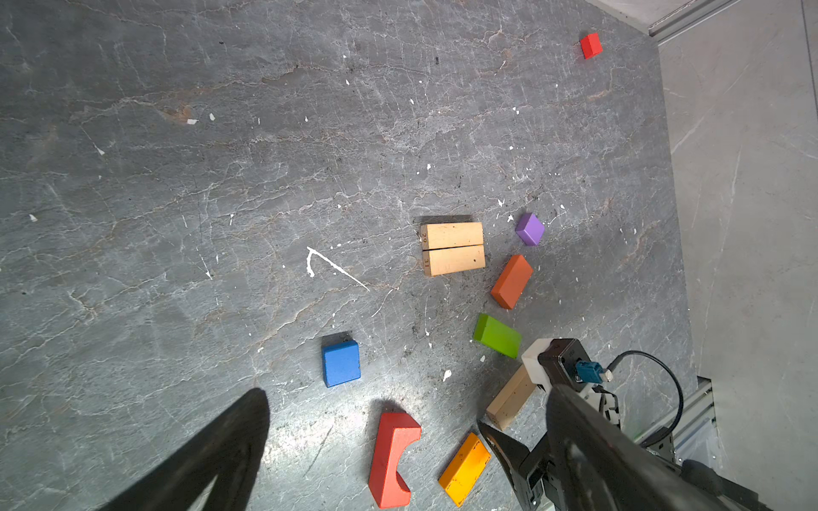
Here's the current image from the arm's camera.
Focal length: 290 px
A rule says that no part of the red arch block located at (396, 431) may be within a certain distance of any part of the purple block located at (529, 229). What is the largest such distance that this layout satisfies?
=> 9.4 inches.
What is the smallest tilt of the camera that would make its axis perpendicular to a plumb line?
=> 62°.
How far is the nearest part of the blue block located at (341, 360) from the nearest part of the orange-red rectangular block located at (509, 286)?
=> 6.8 inches.
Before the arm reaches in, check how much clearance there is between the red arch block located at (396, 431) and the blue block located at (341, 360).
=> 1.8 inches.
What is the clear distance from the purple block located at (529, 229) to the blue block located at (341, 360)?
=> 9.5 inches.
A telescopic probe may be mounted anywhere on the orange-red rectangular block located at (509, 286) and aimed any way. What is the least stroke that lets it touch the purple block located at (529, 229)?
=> 0.9 inches.
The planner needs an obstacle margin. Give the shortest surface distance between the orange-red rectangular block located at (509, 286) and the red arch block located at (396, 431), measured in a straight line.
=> 6.1 inches.
